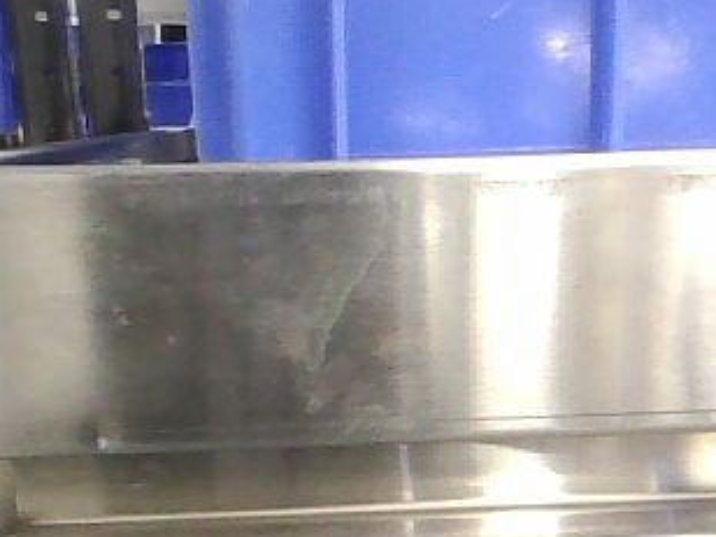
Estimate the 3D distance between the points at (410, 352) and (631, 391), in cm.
5.6
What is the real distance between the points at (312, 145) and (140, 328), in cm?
6.1
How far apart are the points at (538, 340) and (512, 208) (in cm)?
3.3
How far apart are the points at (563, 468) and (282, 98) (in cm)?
12.6
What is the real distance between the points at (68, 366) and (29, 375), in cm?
1.0
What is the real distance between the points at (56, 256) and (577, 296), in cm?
12.4
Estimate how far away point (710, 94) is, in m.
0.283
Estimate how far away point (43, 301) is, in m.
0.271
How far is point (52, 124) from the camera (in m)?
1.047
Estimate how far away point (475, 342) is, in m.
0.279
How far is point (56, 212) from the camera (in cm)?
26.7
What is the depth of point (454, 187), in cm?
27.0
